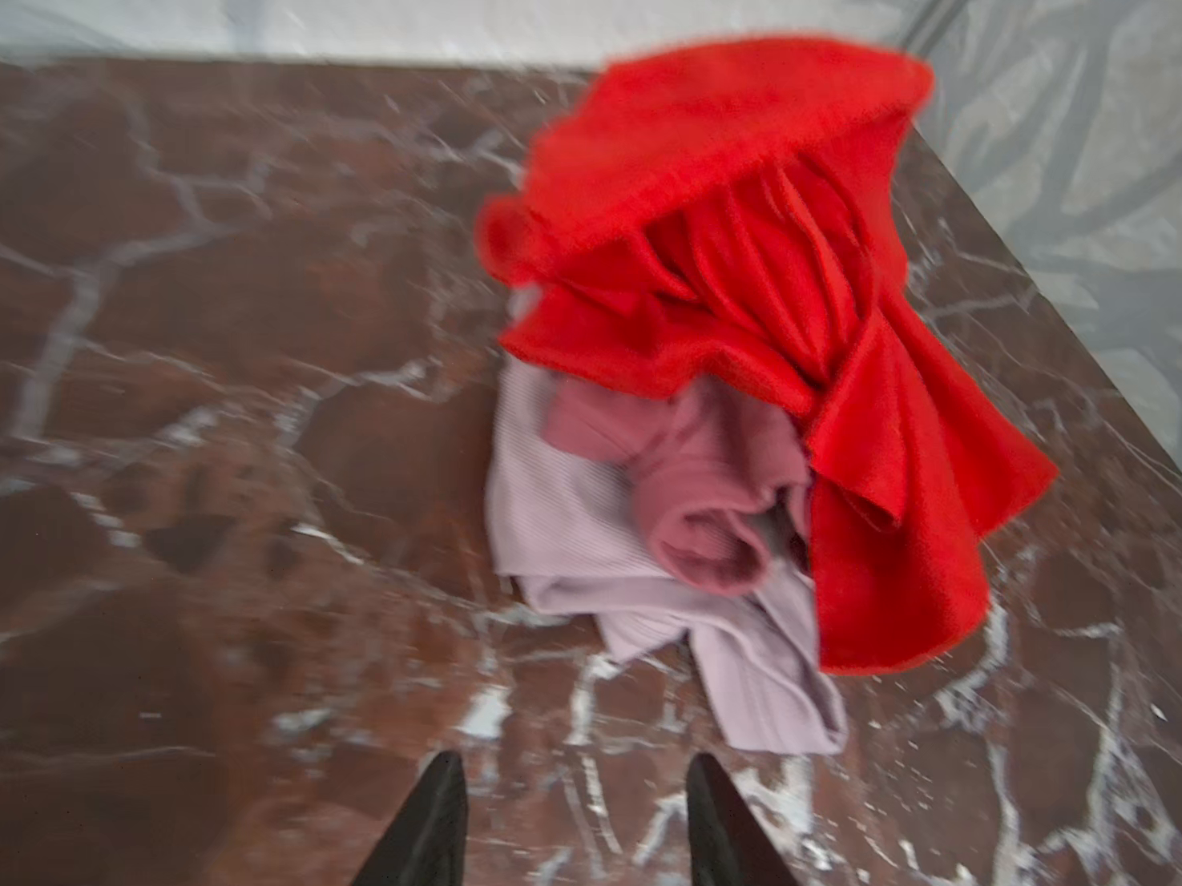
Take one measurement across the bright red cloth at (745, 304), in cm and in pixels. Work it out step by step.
Real span ~ 21.4 cm
Endpoints: (667, 53), (862, 673)
Span in the image = sqrt((862 - 667)**2 + (673 - 53)**2) = 650 px
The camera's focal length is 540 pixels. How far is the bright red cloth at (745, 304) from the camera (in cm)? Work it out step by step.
Depth = focal length * real span / span in the image = 540 * 21.4 / 650 = 17.8 cm
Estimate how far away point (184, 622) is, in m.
0.20
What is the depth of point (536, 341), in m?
0.21
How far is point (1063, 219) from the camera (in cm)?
49.8
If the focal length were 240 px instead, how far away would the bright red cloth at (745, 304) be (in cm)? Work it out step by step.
Depth = focal length * real span / span in the image = 240 * 21.4 / 650 = 7.9 cm
